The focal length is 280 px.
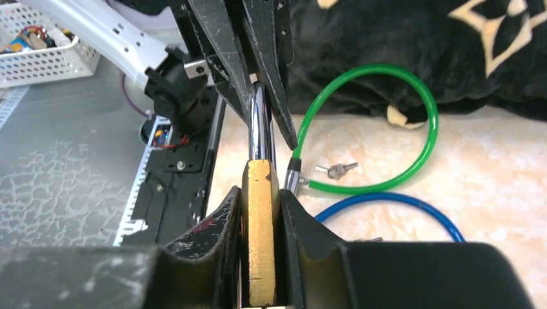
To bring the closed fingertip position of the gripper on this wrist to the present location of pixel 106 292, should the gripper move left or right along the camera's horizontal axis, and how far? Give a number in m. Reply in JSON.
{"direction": "left", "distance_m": 0.017}

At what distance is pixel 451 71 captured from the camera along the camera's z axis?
398mm

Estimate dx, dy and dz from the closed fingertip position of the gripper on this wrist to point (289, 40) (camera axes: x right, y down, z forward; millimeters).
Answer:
(15, -101, 44)

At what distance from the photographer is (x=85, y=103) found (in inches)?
23.14

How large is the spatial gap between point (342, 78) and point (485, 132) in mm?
258

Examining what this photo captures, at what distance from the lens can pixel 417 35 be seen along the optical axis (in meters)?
0.38

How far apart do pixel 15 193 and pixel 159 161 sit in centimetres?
25.9

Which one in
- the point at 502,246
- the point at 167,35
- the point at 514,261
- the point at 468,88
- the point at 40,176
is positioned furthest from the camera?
the point at 167,35

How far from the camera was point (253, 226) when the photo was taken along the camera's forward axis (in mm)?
95

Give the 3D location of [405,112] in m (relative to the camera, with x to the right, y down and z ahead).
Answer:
(0.218, -0.073, 0.461)

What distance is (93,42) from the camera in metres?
0.37

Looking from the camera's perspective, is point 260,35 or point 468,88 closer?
point 260,35

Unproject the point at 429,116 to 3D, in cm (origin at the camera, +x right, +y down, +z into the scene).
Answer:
(23.4, -6.0, 41.5)

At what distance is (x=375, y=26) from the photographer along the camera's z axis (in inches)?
15.00

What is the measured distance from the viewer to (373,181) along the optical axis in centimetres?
43.0

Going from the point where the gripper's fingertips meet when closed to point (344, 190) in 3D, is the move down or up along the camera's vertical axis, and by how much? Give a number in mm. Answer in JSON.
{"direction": "down", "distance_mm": 30}

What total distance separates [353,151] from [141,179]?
36.0cm

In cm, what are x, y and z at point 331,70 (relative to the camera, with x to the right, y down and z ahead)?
(8.8, -13.1, 42.5)

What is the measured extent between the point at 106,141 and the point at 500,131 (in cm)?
69.1

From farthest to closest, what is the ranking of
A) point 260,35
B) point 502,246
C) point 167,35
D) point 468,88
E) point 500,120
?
point 167,35 > point 500,120 > point 468,88 > point 502,246 > point 260,35

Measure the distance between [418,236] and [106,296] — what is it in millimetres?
420

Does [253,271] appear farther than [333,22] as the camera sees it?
No

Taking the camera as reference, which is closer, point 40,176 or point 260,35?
point 260,35

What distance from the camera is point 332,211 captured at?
1.313ft

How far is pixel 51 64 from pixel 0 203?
302 millimetres

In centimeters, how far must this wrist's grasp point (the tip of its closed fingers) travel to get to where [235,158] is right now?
33.8

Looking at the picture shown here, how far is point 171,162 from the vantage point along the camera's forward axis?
1.566ft
